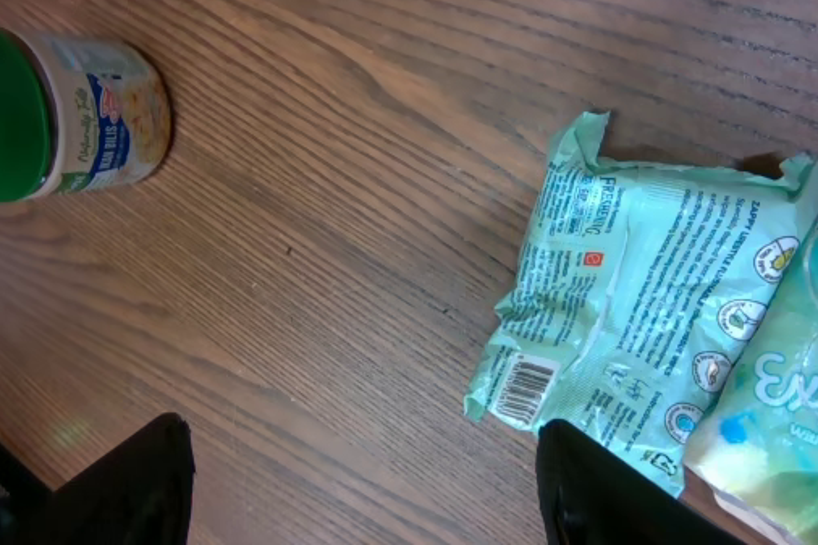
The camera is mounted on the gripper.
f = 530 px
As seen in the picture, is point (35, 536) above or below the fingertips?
below
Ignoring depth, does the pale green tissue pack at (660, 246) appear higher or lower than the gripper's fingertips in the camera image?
higher
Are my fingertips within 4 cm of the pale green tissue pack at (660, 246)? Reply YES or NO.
NO
